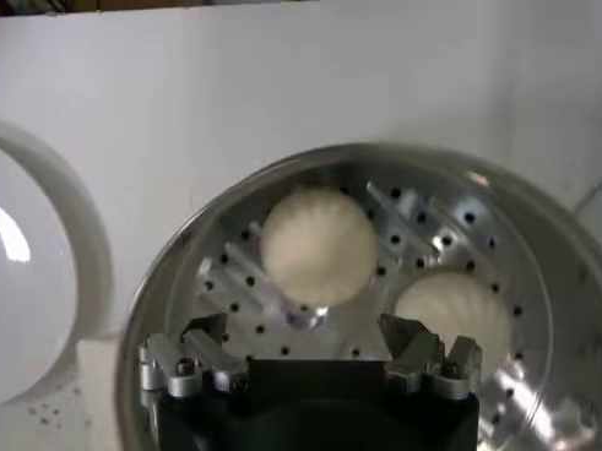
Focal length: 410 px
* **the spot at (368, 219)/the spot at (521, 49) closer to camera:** spot at (368, 219)
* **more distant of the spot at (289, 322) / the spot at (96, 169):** spot at (96, 169)
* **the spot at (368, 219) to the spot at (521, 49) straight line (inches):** 10.9
